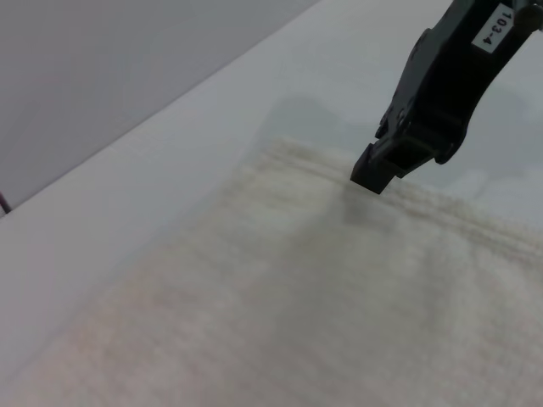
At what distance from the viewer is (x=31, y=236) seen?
1.125ft

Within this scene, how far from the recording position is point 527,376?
22.8cm

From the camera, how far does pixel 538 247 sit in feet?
0.908

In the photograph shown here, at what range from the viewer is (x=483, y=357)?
0.779 feet

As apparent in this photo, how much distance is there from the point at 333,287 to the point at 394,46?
0.268 m

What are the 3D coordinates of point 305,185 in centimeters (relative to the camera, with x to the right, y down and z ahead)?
(2.6, -1.3, 33.9)

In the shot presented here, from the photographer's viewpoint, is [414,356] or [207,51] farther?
[207,51]

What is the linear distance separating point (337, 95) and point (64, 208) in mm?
222

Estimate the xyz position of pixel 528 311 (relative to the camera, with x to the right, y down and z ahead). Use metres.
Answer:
(0.126, 0.051, 0.251)

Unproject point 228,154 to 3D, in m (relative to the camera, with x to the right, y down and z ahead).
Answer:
(-0.027, -0.037, 0.377)

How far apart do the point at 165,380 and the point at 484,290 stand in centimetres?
16.4

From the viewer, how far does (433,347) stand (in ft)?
0.801

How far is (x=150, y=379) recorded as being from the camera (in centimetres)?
25.3

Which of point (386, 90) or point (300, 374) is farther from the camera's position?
point (386, 90)

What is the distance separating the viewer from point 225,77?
1.504ft

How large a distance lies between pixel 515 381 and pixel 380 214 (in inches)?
4.57

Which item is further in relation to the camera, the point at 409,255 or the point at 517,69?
the point at 517,69

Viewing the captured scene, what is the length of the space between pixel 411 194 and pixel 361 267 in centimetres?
6.5

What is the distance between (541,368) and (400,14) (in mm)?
369

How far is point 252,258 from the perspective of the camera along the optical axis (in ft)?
0.983

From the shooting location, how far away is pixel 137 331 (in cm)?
27.5
